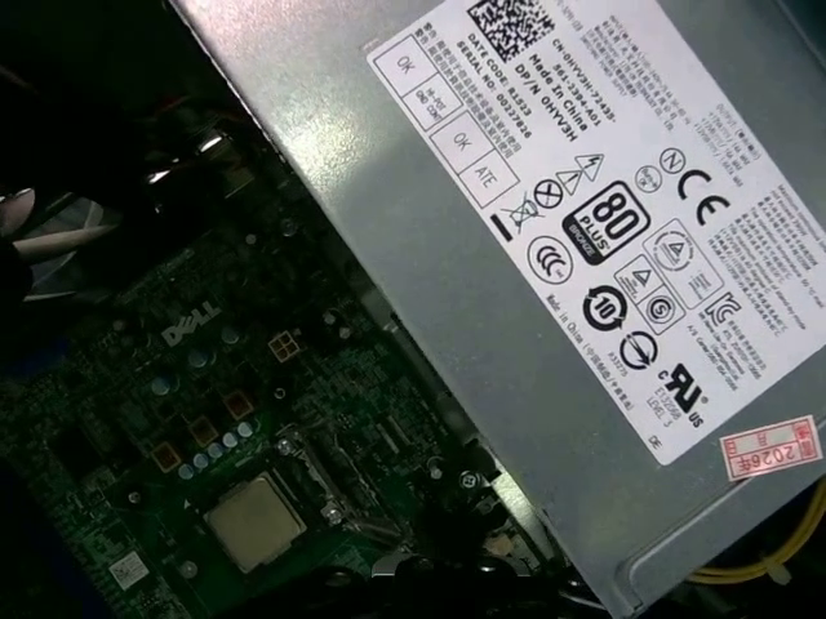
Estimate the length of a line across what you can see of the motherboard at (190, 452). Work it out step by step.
True size: about 16.2 cm
Opposite edges: (57, 534), (385, 334)
Apparent size = sqrt((385 - 57)^2 + (534 - 334)^2) = 384 px
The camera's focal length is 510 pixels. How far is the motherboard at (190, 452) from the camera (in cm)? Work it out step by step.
Distance from the camera = focal length * true size / apparent size = 510 * 16.2 / 384 = 21.5 cm
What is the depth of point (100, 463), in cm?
21.3
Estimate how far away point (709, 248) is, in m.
0.079
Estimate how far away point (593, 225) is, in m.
0.078
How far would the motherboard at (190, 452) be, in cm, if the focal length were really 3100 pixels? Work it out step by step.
Distance from the camera = focal length * true size / apparent size = 3100 * 16.2 / 384 = 130.8 cm
